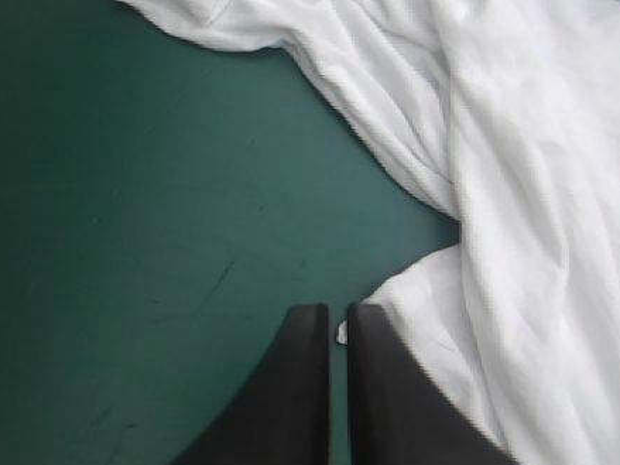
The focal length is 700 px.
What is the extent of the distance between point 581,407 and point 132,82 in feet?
0.867

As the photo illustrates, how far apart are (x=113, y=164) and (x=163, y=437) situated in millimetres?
130

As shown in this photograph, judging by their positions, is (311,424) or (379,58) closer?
(311,424)

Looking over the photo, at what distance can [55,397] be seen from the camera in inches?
12.91

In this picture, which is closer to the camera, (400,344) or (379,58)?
(400,344)

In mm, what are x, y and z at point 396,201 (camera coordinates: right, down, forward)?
(44, -16, 353)

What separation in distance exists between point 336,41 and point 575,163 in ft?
0.441

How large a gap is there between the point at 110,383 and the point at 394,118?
18.6 cm

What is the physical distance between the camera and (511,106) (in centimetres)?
34.2

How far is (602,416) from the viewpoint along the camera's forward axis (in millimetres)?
322

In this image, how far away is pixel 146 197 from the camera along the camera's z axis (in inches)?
13.51

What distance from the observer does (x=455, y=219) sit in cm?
35.2

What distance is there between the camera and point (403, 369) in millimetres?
96

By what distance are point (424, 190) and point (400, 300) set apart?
5.7 centimetres

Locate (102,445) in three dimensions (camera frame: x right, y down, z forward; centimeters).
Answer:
(-9.3, 9.5, 32.7)

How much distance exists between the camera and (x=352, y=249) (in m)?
0.348

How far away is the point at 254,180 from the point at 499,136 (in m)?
0.123

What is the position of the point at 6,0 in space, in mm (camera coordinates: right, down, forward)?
(-154, -118, 351)

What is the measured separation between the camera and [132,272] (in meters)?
0.338

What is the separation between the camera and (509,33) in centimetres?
35.2

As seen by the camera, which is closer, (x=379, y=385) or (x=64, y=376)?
(x=379, y=385)
